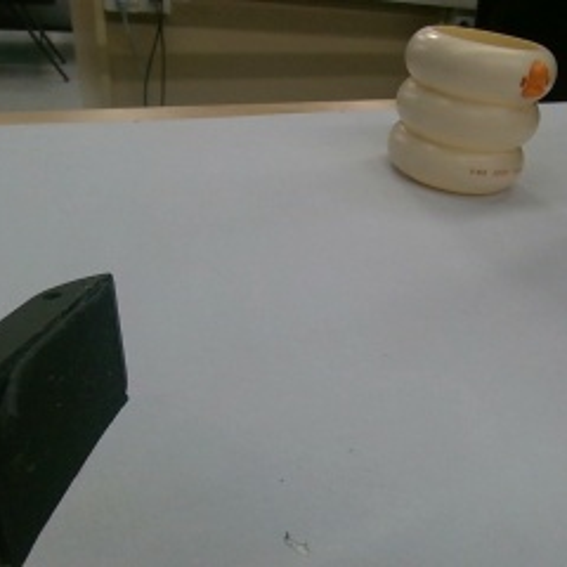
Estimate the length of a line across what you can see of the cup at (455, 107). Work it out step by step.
Real span ≈ 9.7 cm
Opposite edges: (398, 95), (536, 126)
Span in the image = √((536 − 398)² + (126 − 95)²) = 141 px
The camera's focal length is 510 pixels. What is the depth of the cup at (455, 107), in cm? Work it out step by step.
Distance from the camera = focal length × real span ÷ span in the image = 510 × 9.7 ÷ 141 = 35.1 cm
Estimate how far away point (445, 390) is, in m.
0.20
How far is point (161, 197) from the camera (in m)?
0.31
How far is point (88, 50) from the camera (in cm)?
155.9
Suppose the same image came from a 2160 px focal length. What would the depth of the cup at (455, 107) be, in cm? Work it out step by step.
Distance from the camera = focal length × real span ÷ span in the image = 2160 × 9.7 ÷ 141 = 148.6 cm
